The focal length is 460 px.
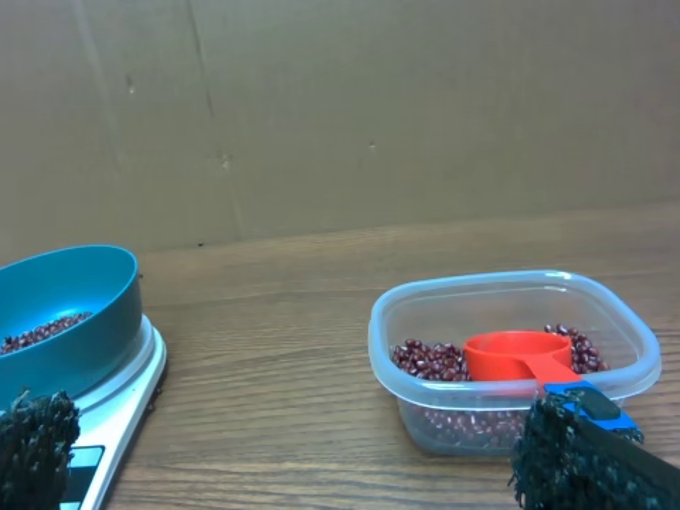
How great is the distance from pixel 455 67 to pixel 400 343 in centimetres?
34.9

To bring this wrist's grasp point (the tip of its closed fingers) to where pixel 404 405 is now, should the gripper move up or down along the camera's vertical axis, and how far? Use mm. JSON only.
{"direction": "down", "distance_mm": 58}

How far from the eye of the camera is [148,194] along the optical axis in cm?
61.5

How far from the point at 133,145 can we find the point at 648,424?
598 mm

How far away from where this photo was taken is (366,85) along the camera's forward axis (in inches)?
21.52

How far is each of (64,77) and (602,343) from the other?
63.3 cm

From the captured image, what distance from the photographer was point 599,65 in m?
0.533

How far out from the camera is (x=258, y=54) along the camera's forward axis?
53.3cm

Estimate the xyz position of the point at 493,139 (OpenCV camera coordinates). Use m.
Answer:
(0.184, -0.140, 0.572)

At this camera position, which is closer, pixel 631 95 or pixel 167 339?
pixel 167 339

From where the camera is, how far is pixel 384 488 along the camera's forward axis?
28.3 centimetres

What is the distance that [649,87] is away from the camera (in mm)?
542

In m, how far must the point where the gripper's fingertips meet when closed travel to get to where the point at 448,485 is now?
0.224

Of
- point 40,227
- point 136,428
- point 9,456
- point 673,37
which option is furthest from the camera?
point 40,227

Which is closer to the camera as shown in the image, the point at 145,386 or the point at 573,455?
the point at 573,455

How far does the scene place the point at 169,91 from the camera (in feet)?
1.814

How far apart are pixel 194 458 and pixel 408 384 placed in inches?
6.52

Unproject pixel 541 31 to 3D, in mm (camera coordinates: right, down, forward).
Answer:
(219, -244, 518)

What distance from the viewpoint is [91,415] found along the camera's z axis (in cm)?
32.6

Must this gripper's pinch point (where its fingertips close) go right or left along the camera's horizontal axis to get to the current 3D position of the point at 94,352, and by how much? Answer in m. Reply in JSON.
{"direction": "left", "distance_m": 0.165}

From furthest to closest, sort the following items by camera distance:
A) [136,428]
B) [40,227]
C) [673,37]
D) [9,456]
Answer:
[40,227]
[673,37]
[136,428]
[9,456]

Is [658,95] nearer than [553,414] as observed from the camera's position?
No

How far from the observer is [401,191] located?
605 mm

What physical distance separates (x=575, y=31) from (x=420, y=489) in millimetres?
497

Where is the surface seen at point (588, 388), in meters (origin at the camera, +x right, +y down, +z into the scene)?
(0.114, 0.062, 0.222)

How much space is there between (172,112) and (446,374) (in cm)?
45.8

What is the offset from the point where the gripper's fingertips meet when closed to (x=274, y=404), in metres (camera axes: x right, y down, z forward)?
(-0.043, 0.081, 0.259)
